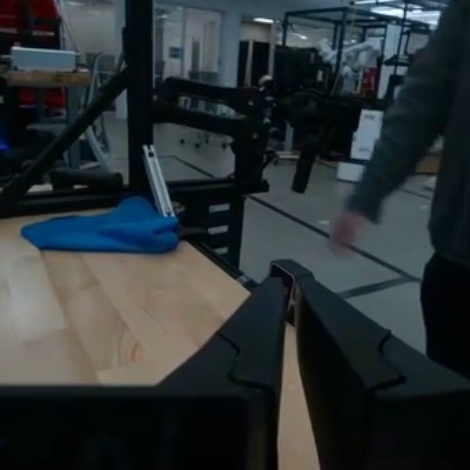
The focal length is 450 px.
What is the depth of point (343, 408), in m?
0.073
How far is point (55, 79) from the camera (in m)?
2.234
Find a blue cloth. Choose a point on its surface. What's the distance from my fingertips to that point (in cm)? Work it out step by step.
Where the fingertips would meet: pixel (297, 304), depth ~ 11.0 cm
Blue cloth: pixel (131, 229), depth ~ 62.9 cm
Ahead = object depth - fingertip depth = 62.9 - 11.0 = 51.9 cm
Right of the fingertips ~ -18.5 cm
Down from the fingertips ~ -1.5 cm
Total distance = sqrt(ahead**2 + right**2 + down**2) = sqrt(51.9**2 + (-18.5)**2 + (-1.5)**2) = 55.1 cm
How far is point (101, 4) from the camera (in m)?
3.912
